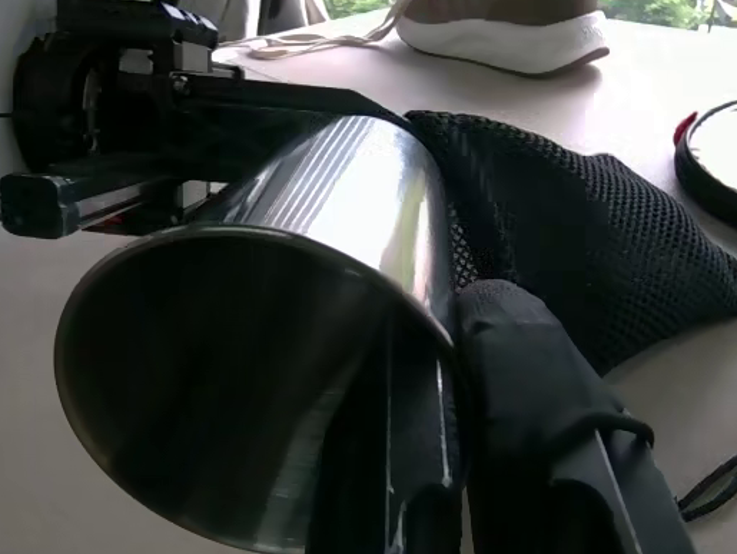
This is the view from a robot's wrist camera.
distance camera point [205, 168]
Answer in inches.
Its depth is about 5.9in.

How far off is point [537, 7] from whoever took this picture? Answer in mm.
Depth: 443mm.

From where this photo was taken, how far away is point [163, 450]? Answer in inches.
3.6in or so.

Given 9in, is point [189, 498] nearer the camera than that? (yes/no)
Yes.

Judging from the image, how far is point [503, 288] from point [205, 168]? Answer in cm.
That's roughly 9.7cm.

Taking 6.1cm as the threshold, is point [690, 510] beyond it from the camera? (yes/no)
Yes.

